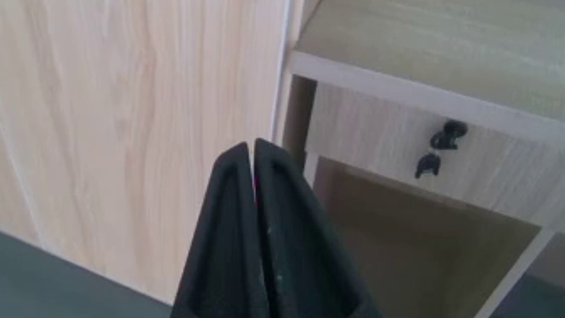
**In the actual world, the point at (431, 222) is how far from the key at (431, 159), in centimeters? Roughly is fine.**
59 cm.

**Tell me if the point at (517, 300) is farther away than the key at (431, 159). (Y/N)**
Y.

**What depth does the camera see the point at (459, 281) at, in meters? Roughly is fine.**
0.94 m.

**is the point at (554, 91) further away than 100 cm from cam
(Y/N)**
N.

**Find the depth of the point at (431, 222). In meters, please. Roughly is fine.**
1.15 m.

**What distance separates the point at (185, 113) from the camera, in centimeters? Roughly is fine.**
66 cm.

